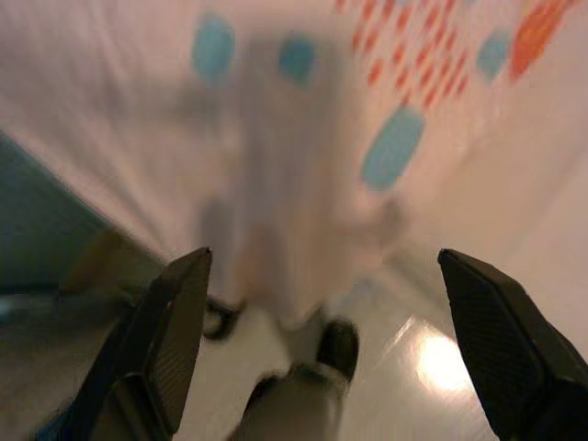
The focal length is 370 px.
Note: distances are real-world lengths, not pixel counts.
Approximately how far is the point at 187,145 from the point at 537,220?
0.632 ft

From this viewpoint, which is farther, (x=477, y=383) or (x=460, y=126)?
(x=460, y=126)

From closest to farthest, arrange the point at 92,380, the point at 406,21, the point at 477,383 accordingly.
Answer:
the point at 92,380 → the point at 477,383 → the point at 406,21

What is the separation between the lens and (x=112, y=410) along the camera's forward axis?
0.206 feet

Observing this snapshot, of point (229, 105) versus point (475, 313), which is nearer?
point (475, 313)

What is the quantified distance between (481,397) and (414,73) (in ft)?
0.389

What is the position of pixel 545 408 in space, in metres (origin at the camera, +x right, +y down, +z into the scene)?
(0.046, 0.035, 0.069)

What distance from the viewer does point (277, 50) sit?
0.467ft

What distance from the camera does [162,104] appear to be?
0.160 metres

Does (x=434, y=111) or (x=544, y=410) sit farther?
(x=434, y=111)

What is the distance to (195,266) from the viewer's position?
0.320ft

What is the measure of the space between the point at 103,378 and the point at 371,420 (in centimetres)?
64.7

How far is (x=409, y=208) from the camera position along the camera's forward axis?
18.6 cm

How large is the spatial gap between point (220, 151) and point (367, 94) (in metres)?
0.066

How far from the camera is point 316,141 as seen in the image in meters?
0.155

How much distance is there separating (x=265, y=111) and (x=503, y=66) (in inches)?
4.36

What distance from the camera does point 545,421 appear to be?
6.9 centimetres

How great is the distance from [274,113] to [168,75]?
4.6 cm

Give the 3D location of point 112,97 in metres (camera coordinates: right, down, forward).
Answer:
(-0.080, -0.052, 0.164)

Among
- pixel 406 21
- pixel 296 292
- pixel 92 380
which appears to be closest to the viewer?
pixel 92 380

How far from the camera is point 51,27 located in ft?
0.518

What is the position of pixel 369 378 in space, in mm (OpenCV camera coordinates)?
(127, 270, 621)

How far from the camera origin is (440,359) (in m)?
0.598
